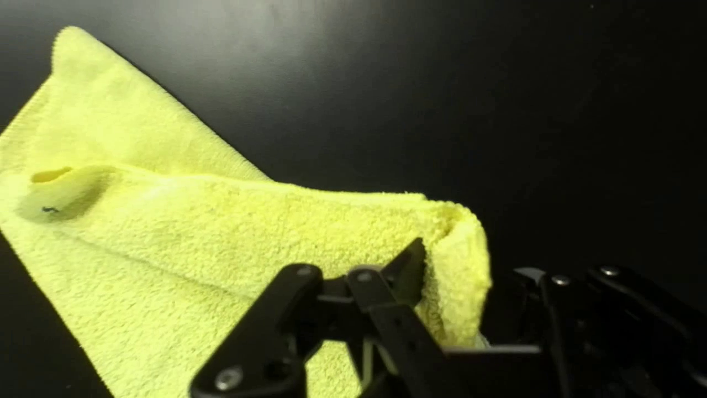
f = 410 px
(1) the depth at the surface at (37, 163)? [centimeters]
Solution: The depth is 26.8 centimeters.
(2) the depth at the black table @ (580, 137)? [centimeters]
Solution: The depth is 21.1 centimeters.
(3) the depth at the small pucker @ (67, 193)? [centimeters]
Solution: The depth is 23.6 centimeters.
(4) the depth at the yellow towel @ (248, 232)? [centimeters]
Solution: The depth is 20.2 centimeters.
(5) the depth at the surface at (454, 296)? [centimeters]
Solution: The depth is 13.9 centimeters.
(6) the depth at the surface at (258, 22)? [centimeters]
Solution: The depth is 24.7 centimeters.
